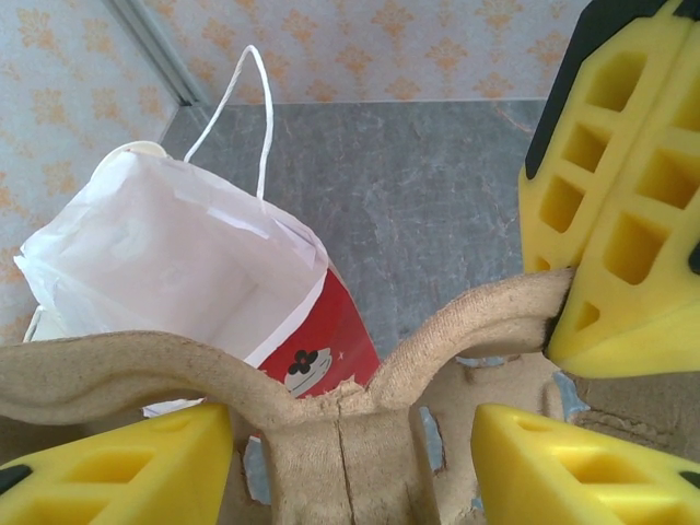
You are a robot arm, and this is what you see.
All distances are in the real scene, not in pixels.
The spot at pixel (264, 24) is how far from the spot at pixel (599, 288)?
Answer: 703 mm
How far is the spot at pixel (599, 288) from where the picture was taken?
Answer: 78 mm
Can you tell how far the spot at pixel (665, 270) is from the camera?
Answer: 66 mm
